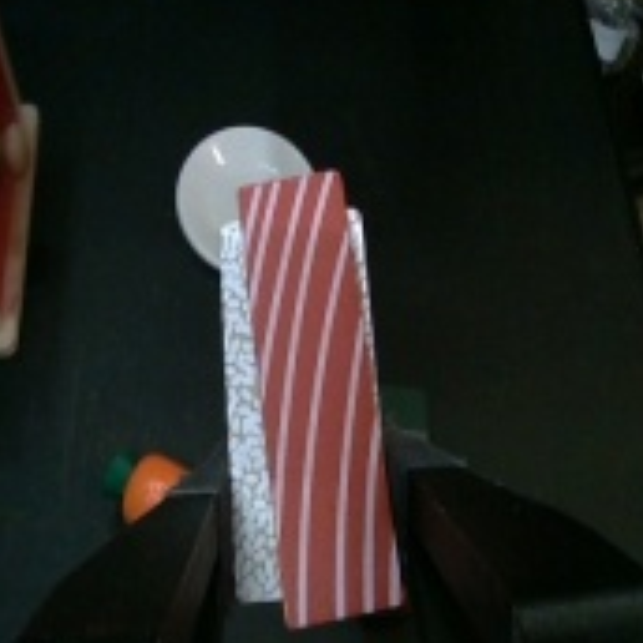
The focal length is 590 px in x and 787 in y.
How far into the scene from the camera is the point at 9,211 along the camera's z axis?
1.216 ft

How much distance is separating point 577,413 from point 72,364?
0.333 metres

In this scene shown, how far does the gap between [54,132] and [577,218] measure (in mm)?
403

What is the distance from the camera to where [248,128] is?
0.444m

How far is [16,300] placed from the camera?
0.357 m

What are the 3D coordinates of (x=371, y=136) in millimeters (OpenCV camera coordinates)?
(39, -110, 474)

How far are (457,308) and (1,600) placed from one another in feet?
1.041

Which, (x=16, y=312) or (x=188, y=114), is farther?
(x=188, y=114)

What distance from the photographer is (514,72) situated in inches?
20.91

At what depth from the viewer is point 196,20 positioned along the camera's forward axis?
495mm

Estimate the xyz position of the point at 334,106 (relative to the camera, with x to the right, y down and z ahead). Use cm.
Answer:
(1.0, -12.9, 48.1)

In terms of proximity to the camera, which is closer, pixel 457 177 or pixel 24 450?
pixel 24 450

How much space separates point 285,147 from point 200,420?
0.176m

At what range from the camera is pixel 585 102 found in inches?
20.83

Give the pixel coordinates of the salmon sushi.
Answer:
[304, 375]

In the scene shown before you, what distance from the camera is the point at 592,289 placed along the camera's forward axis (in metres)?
0.448

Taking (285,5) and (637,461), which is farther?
(285,5)

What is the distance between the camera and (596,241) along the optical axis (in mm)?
467
